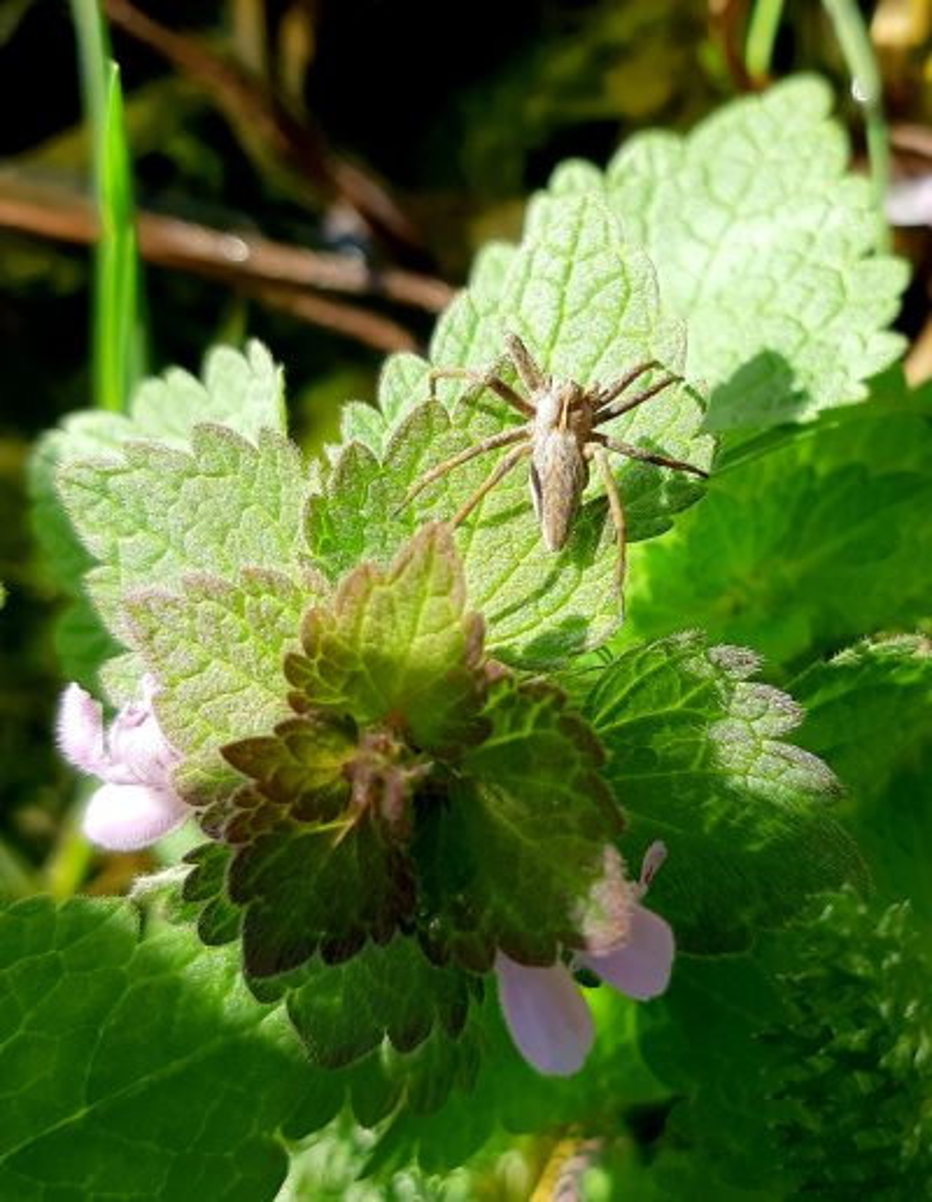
the green leaf located at <504, 534> span across = 1.0 in
real length of the pink flower located at <560, 998> = 0.7 in
